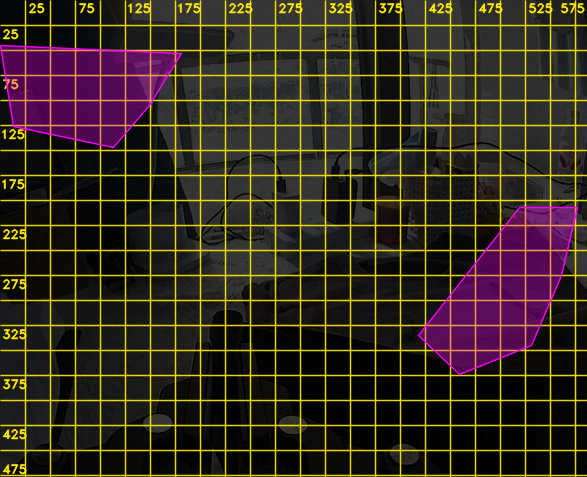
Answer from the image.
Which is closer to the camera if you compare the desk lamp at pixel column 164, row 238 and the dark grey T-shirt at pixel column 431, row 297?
The dark grey T-shirt.
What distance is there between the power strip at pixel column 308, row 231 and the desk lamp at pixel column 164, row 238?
Around 207 millimetres.
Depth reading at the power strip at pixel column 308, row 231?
Around 525 millimetres.
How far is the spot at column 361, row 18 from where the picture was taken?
Around 551 millimetres.
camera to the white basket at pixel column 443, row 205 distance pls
Around 494 millimetres.
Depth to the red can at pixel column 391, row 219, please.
Around 525 millimetres.
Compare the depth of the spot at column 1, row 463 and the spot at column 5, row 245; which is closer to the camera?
The spot at column 1, row 463.
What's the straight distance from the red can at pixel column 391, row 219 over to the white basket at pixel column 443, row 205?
Around 83 millimetres.
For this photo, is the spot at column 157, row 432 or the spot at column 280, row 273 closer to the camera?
The spot at column 157, row 432.
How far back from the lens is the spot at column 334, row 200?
Around 534 millimetres.
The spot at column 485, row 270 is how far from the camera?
Around 433 millimetres.
